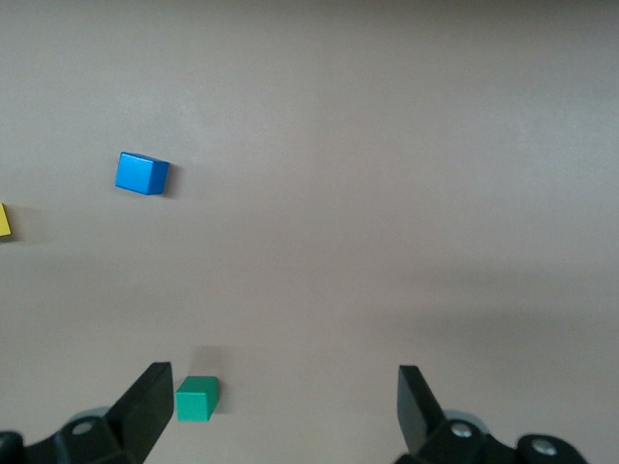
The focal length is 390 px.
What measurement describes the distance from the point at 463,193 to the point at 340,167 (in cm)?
18.6

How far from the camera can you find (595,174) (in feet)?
1.795

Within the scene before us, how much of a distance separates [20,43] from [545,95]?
767mm

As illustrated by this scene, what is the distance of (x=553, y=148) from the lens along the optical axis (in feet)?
1.791

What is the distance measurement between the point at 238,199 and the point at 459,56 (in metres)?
0.380

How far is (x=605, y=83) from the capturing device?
53.0 centimetres

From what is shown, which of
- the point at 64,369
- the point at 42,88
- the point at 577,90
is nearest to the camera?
the point at 577,90

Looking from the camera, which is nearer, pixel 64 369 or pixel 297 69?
pixel 297 69

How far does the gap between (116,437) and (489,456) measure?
0.346 ft

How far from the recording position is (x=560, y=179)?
0.551 meters

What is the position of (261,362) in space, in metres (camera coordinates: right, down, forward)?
(-0.077, 0.210, 0.618)

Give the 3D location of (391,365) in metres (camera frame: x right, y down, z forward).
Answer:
(0.130, 0.212, 0.605)

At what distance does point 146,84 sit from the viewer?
0.568 m

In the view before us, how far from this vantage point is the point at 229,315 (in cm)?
61.0

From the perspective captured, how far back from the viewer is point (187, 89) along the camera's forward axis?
1.856ft

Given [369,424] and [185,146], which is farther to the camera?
[369,424]

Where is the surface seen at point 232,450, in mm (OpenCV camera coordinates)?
(-130, 370, 644)

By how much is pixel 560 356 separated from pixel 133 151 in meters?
0.731

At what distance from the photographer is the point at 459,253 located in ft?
1.885

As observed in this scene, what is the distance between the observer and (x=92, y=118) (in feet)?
1.903

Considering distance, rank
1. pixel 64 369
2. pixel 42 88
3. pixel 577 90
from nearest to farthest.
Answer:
pixel 577 90 → pixel 42 88 → pixel 64 369

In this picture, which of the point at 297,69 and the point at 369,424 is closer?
the point at 297,69

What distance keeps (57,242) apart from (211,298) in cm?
26.2
